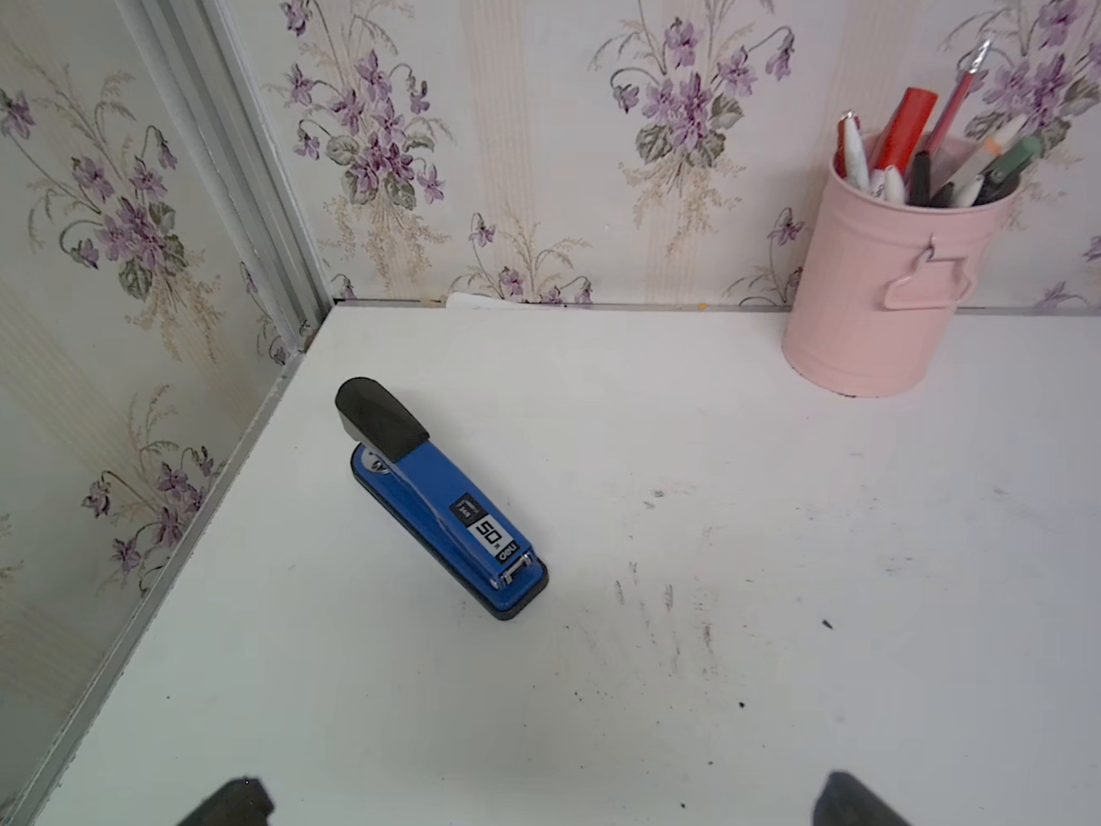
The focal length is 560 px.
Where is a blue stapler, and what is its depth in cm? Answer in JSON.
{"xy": [444, 502], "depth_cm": 28.3}
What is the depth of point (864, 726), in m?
0.243
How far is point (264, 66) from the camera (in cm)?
37.5
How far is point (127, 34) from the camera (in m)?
0.346
